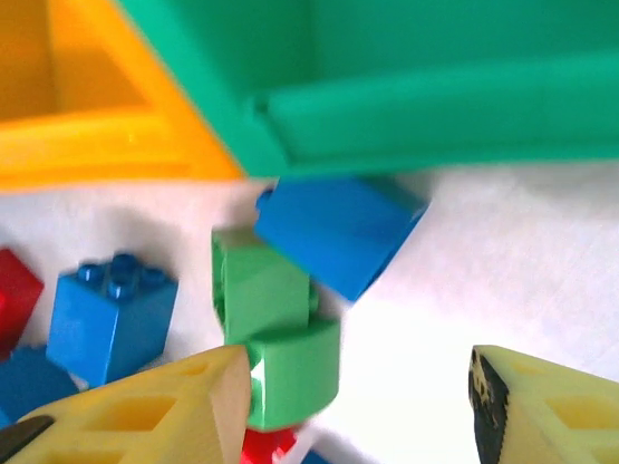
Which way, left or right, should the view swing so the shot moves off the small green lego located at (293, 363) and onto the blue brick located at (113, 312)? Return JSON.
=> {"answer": "left"}
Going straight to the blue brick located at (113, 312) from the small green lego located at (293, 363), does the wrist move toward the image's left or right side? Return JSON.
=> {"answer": "left"}
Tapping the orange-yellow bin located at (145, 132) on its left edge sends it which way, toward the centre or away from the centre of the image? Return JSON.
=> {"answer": "toward the centre"}
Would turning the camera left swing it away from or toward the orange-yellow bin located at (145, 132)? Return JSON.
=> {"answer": "toward"}
